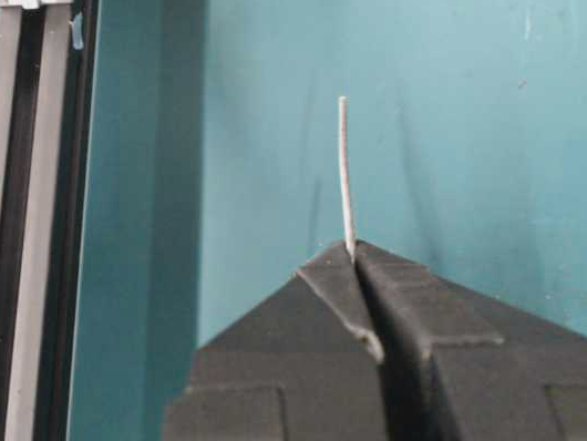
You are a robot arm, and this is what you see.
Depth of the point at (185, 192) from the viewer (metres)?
That's 0.205 m.
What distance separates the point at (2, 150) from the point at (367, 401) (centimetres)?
I get 12.8 cm.
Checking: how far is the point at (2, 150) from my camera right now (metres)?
Looks like 0.171 m.
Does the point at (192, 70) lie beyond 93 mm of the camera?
Yes.
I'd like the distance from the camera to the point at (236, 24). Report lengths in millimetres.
219 mm, roughly.
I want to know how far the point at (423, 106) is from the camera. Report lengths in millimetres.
About 209 mm.
